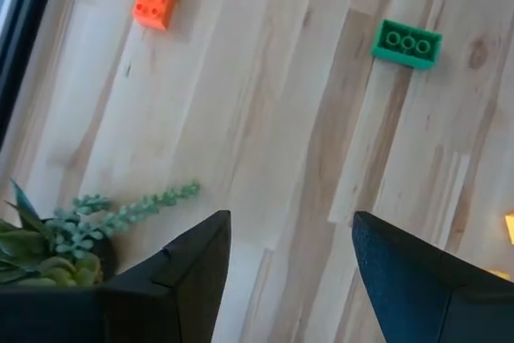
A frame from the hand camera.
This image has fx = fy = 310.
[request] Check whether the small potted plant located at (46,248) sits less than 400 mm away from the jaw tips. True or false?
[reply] true
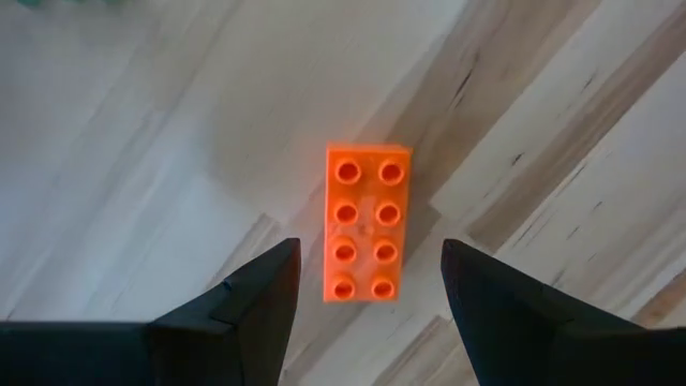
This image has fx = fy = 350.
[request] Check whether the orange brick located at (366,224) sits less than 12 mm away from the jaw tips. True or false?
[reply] false
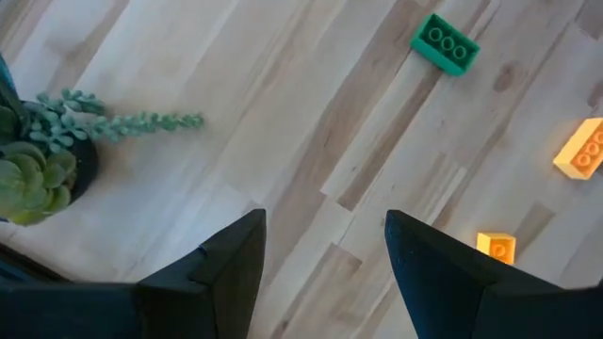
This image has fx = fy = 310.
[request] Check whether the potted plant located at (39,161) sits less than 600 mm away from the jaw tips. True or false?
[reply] true
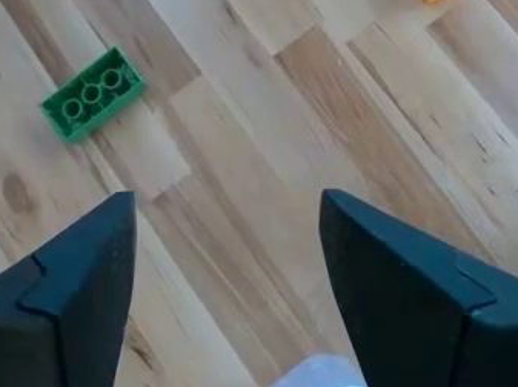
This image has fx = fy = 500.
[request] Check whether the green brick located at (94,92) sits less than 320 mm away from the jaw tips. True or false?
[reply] true
